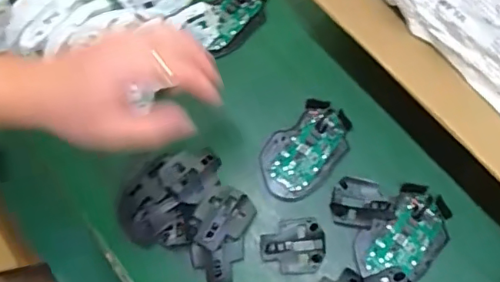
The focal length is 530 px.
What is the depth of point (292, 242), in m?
0.540
